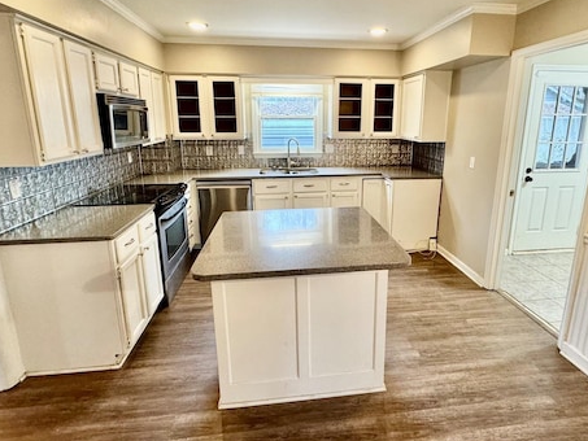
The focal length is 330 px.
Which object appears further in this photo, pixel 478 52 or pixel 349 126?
pixel 349 126

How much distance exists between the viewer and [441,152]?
3.82m

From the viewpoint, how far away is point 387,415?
1.89 m

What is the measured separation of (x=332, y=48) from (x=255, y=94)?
3.73 feet

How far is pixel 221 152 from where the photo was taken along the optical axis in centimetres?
446

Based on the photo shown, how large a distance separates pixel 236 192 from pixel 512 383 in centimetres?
310

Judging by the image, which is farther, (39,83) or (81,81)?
(81,81)

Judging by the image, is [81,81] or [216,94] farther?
[216,94]

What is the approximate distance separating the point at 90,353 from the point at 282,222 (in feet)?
4.81

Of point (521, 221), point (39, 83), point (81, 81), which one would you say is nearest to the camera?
point (39, 83)

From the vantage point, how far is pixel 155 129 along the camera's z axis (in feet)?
11.8

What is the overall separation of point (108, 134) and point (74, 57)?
0.57m

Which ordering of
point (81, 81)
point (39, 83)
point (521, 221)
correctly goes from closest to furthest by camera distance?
point (39, 83) → point (81, 81) → point (521, 221)

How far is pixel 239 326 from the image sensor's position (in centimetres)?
187

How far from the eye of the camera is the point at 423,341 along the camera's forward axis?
2442 mm

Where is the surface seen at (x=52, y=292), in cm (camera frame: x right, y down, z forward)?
(-143, 41, 219)

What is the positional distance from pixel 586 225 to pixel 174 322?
3.02 meters

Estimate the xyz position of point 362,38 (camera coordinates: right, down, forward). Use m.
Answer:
(0.80, -2.12, 3.60)

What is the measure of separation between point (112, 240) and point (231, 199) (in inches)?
77.2

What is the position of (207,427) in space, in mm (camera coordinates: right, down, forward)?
(-438, 1061, 1903)

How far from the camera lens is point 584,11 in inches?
73.2

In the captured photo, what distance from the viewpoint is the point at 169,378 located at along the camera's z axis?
226 centimetres

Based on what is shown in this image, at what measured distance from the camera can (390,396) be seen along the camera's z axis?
2.01 meters
